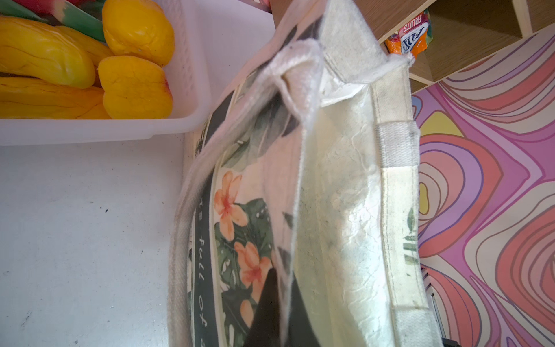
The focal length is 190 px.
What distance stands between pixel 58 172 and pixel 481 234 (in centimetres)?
84.7

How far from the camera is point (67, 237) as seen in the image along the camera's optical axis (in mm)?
207

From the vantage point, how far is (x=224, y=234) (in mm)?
121

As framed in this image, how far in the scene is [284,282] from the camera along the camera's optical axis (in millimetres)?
71

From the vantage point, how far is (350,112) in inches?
6.73

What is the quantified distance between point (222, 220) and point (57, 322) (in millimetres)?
227

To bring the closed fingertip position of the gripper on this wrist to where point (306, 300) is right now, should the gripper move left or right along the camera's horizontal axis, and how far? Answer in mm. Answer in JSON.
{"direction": "right", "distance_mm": 26}

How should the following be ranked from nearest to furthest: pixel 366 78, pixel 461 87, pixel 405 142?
pixel 366 78, pixel 405 142, pixel 461 87

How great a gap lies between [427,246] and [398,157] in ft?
2.056

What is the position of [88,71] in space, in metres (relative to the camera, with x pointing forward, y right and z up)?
(0.185, -0.183, 0.088)

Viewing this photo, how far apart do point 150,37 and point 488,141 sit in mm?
720

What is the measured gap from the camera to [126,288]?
22.5 centimetres

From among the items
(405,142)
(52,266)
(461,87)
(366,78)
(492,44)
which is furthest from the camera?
(461,87)

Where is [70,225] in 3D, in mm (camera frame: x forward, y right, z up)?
(210, -227, -56)

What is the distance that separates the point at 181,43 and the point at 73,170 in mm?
184

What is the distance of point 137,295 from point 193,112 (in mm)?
211

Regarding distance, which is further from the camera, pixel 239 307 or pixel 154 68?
pixel 154 68

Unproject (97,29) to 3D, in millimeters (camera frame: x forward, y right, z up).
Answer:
(215, -202, 147)

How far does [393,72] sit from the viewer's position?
15.4 cm

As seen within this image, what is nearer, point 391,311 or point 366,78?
point 366,78

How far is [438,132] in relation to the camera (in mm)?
567

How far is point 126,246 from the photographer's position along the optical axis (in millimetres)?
232

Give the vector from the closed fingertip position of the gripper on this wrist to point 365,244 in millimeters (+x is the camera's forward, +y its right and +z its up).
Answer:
(87, 82, -14)

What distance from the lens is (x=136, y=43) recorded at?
0.201 metres

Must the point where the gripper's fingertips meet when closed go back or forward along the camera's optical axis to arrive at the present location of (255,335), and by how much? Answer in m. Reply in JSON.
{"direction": "back", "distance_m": 0.036}

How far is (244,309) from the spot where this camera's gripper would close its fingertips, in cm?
3.1

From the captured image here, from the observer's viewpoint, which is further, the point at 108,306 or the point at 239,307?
the point at 108,306
